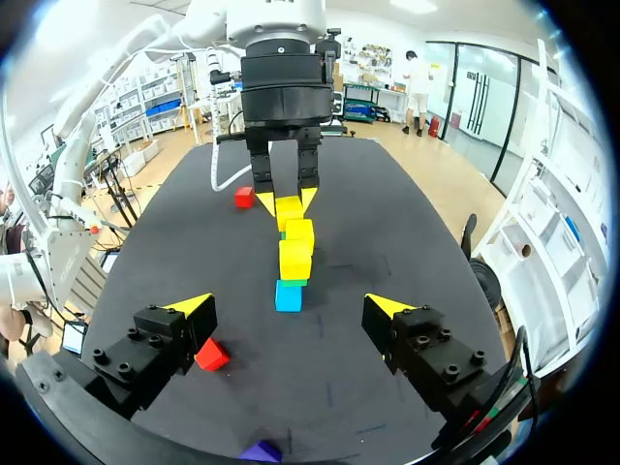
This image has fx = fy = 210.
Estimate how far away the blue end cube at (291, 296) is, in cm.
24.9
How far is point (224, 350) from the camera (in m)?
0.20
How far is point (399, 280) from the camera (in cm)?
27.0
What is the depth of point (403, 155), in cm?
241.1
